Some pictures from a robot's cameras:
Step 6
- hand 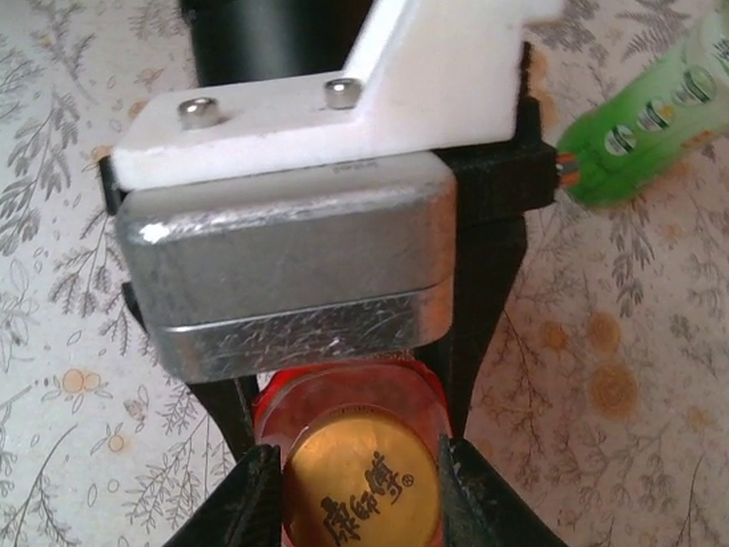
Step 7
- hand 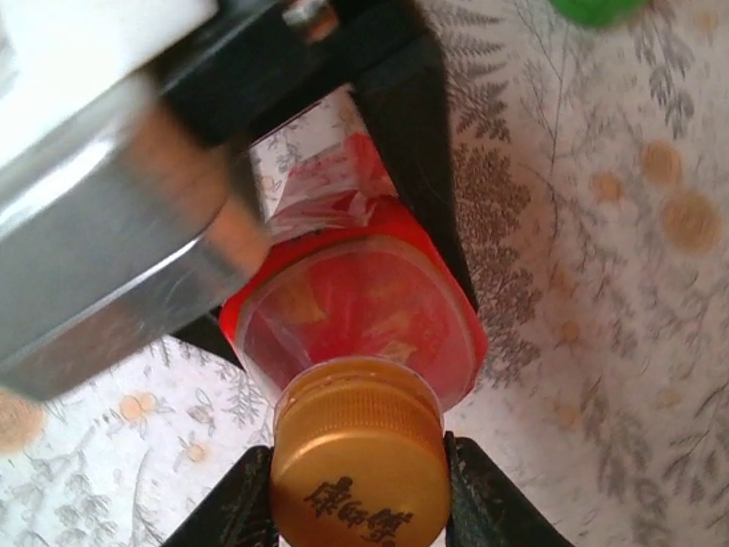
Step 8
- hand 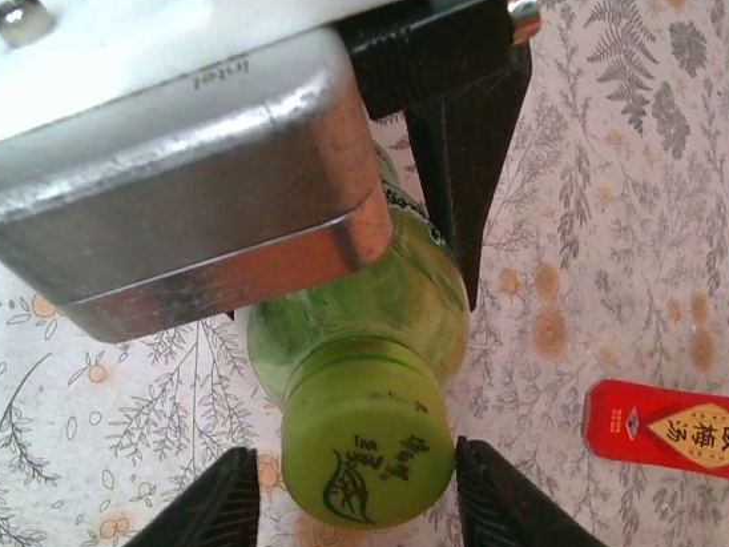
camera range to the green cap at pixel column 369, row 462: 3.3in.
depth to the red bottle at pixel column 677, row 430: 13.7in.
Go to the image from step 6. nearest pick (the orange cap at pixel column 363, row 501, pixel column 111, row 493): The orange cap at pixel column 363, row 501.
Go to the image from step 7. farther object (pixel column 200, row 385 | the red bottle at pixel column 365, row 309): Pixel column 200, row 385.
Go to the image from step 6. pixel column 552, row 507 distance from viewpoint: 12.8in.
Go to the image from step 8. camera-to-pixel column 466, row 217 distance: 5.1in.
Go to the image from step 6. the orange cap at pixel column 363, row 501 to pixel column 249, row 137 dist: 2.4in.
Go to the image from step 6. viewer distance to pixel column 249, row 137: 2.5in.
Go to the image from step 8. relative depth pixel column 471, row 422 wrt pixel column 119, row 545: 4.4in.
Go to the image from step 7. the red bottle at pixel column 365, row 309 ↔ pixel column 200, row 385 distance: 7.5in.
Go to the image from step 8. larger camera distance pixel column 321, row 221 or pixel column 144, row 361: Pixel column 144, row 361.
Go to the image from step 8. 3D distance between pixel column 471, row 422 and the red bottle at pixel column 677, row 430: 5.3in.
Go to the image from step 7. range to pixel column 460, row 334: 4.9in.
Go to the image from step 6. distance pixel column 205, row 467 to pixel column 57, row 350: 4.2in.
